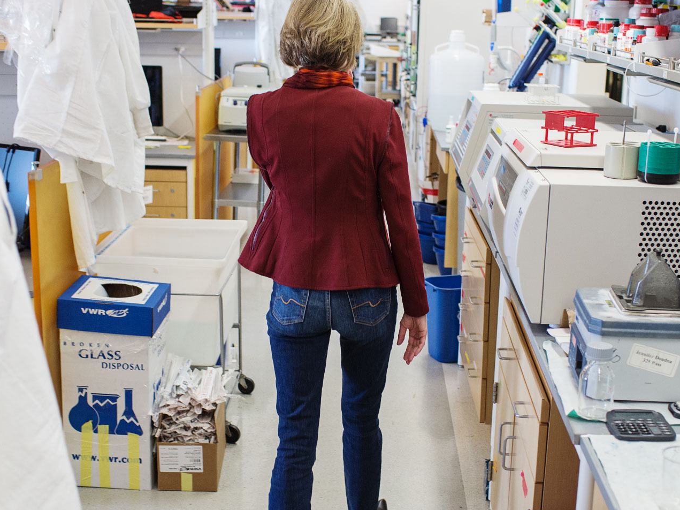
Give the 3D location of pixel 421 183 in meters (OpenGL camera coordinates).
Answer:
(0.68, 0.59, -6.95)

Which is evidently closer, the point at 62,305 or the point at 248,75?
the point at 62,305

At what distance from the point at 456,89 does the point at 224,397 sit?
3.12 metres

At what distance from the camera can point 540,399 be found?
1822 millimetres

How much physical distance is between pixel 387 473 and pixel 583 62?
2461mm

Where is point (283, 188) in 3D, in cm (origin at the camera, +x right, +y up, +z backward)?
(-13, 15, -196)

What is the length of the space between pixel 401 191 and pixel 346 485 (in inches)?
35.4

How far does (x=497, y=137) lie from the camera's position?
2579 millimetres

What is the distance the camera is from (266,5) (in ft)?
23.1

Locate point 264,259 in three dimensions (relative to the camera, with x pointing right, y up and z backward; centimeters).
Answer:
(-18, -1, -205)

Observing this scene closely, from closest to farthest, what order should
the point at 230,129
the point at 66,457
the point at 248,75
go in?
1. the point at 66,457
2. the point at 230,129
3. the point at 248,75

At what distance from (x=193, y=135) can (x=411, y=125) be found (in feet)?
9.69

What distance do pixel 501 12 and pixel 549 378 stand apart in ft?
11.3

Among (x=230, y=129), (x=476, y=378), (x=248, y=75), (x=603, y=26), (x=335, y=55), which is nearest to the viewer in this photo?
(x=335, y=55)

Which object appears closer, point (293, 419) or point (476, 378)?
point (293, 419)

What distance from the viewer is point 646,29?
2.23 meters

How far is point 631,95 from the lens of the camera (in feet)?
11.7

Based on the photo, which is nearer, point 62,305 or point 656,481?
point 656,481

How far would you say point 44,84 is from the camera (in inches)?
107

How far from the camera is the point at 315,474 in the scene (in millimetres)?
2915

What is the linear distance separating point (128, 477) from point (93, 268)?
2.53 ft

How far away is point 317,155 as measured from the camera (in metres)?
1.89

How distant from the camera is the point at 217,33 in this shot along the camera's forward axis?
904cm
